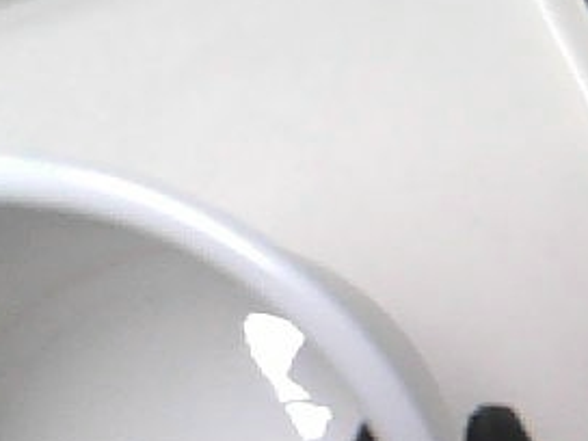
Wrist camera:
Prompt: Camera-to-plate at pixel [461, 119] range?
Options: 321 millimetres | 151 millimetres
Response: 321 millimetres

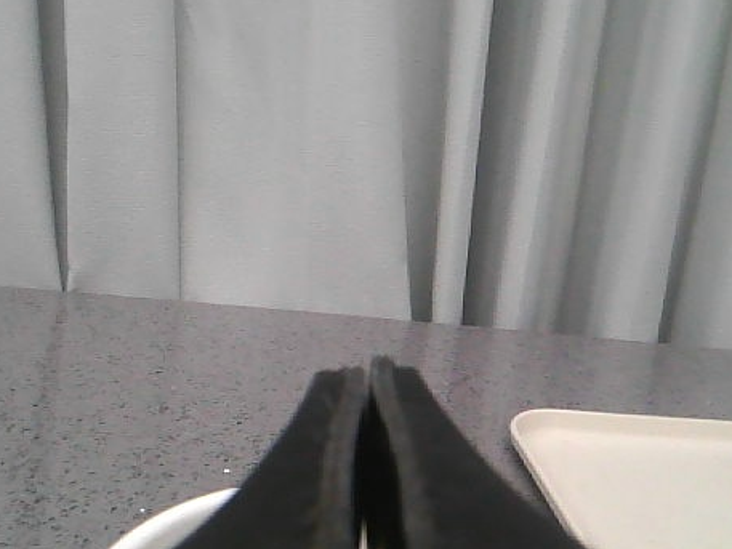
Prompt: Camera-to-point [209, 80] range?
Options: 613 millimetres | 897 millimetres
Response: 613 millimetres

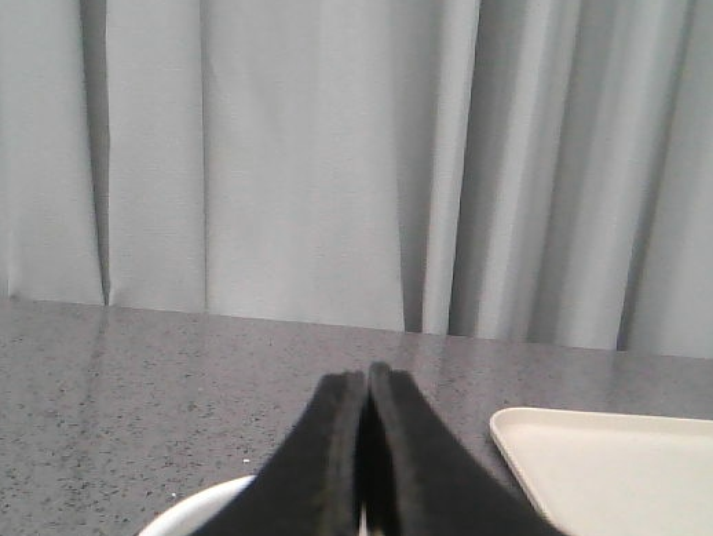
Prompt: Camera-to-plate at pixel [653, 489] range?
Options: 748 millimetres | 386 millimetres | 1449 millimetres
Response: 386 millimetres

